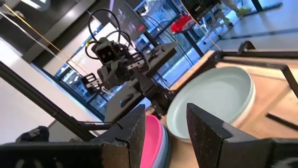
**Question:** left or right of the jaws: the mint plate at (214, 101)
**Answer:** Right.

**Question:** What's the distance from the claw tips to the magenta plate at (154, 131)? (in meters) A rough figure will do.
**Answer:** Roughly 0.23 m.

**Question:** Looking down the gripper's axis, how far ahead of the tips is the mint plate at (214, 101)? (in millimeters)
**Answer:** Roughly 178 mm.

